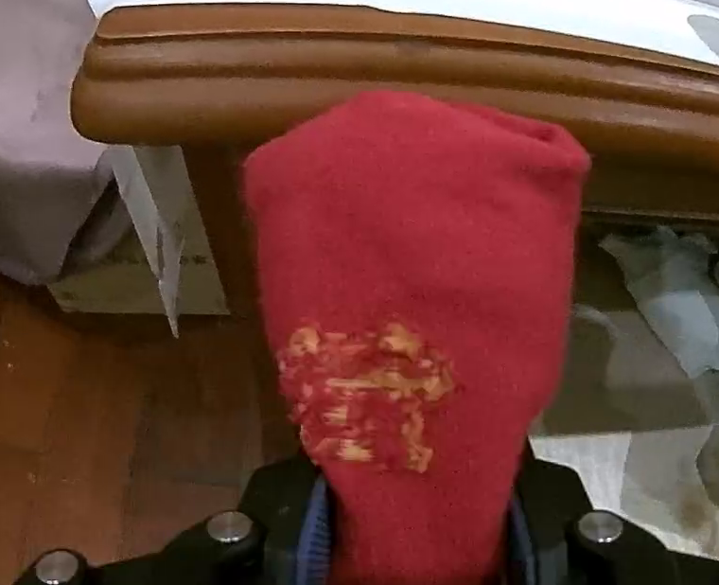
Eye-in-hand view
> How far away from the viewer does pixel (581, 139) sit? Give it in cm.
I'd estimate 13.8 centimetres.
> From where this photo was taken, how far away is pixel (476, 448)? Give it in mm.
Around 91 millimetres.
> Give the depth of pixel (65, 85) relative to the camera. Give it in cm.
Somewhere near 45.7 centimetres.
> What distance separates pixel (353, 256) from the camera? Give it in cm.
10.0 centimetres.
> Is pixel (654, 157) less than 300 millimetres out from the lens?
yes
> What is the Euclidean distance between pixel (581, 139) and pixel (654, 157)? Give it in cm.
Straight line: 2.4 centimetres.
